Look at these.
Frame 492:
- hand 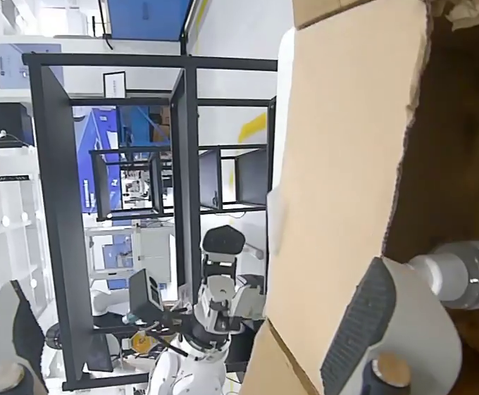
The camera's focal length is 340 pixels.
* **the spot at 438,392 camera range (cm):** 7.5
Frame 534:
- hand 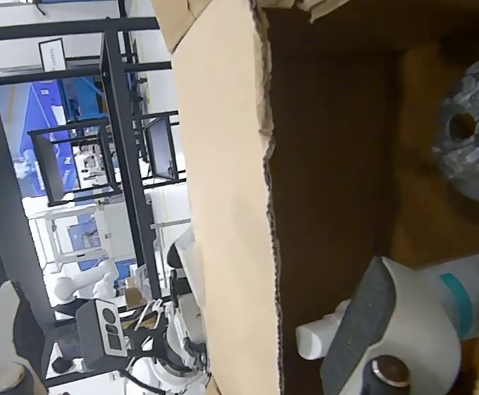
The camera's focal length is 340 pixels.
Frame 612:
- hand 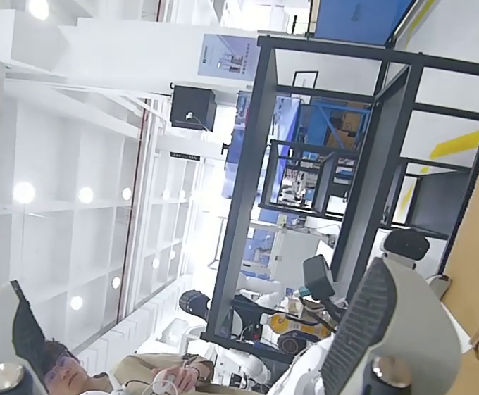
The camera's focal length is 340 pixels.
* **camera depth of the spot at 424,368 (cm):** 7.6
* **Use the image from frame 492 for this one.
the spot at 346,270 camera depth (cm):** 18.8
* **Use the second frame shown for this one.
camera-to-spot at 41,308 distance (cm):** 81.2
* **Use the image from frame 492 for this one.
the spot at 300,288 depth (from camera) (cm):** 23.9
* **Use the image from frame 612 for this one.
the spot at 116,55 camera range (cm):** 340.7
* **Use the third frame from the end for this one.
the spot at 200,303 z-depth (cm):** 43.2
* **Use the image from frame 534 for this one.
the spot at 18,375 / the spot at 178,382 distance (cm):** 34.1
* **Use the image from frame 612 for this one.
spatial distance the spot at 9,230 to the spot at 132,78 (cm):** 200.2
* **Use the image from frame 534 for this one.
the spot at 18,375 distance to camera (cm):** 6.8
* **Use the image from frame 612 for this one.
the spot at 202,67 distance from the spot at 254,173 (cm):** 269.3
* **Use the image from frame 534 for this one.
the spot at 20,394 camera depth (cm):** 6.5
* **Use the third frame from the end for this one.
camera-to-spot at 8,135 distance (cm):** 303.5
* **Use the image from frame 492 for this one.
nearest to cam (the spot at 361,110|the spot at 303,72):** spot at 361,110
